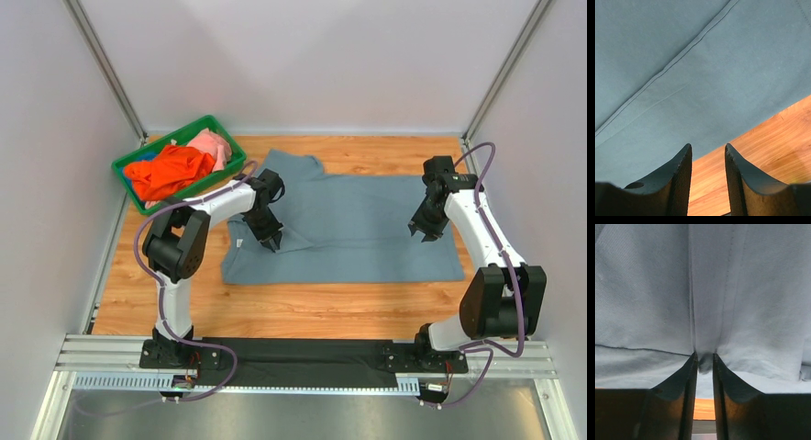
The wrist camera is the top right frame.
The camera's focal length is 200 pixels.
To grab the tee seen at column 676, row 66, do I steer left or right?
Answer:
left
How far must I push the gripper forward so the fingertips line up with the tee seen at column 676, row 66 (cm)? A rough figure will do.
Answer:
12 centimetres
